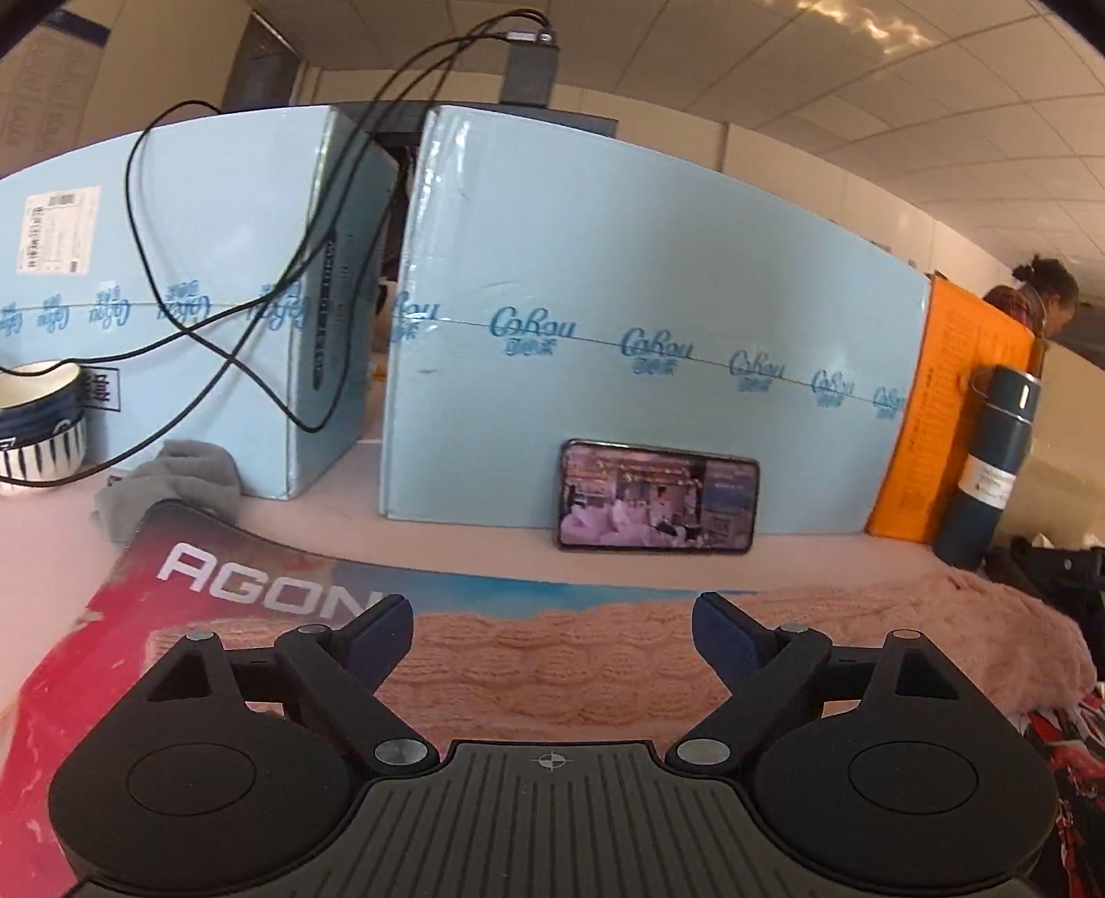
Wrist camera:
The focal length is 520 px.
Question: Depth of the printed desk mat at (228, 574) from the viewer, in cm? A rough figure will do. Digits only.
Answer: 24

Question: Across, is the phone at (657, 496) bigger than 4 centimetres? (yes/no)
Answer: yes

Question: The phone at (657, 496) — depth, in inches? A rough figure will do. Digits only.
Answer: 14

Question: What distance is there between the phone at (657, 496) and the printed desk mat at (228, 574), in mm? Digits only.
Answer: 285

